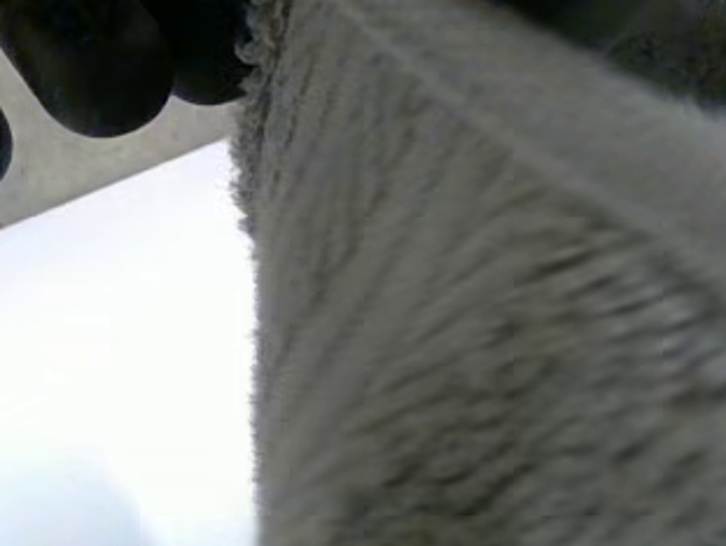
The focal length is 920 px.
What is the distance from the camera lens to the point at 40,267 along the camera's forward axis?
0.554m

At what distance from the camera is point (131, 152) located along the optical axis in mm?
646

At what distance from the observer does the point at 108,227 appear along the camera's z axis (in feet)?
1.925

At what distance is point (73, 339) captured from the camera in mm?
474

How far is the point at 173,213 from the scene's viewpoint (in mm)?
585

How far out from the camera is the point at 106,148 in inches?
24.99

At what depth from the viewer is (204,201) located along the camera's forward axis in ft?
1.936

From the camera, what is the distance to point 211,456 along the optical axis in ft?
1.249
